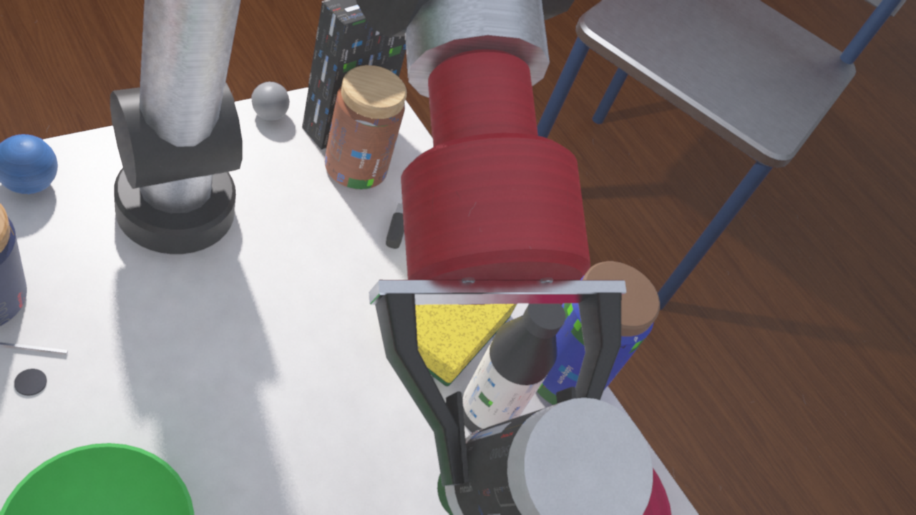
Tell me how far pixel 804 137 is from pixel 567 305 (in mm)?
940

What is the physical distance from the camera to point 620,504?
0.282 meters

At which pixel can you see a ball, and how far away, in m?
[27, 164], 0.755 m

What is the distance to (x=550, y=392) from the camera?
78.1cm

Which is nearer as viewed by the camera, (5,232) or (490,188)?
(490,188)

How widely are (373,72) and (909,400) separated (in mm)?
1488

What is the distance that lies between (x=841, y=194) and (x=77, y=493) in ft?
6.561

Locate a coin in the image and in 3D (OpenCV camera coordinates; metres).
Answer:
(30, 382), at (-0.336, 0.098, 0.684)

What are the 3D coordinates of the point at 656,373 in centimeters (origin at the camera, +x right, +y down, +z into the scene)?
(38.4, 22.3, 168.2)

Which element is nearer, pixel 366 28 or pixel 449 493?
pixel 449 493

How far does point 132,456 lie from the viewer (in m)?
0.638

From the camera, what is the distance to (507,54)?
1.207 feet

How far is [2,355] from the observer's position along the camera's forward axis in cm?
69.3

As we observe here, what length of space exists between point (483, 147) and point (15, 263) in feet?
1.619

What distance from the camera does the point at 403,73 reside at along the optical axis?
79.78 inches

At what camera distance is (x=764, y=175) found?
147.1cm

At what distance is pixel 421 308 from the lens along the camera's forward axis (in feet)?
2.595

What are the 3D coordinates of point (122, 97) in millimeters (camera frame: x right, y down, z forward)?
(-269, -128, 696)

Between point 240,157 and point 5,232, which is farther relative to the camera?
point 240,157
